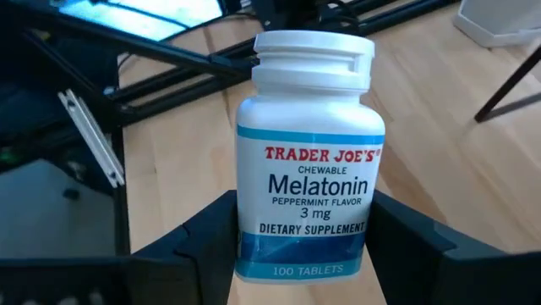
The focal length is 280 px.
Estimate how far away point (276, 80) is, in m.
0.08
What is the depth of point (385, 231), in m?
0.08
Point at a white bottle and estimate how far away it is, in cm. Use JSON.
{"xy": [310, 135], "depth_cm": 7.8}
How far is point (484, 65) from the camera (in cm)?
41.1
